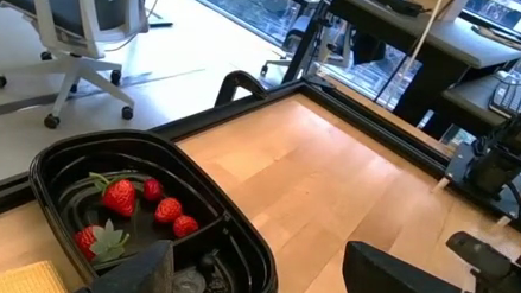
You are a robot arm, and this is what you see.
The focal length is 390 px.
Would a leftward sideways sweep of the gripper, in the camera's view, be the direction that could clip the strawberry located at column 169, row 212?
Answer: Yes
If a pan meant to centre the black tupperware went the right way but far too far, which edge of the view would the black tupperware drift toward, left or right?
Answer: Right
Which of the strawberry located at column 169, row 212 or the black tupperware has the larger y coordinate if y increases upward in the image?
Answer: The black tupperware
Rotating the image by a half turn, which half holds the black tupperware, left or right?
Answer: Right
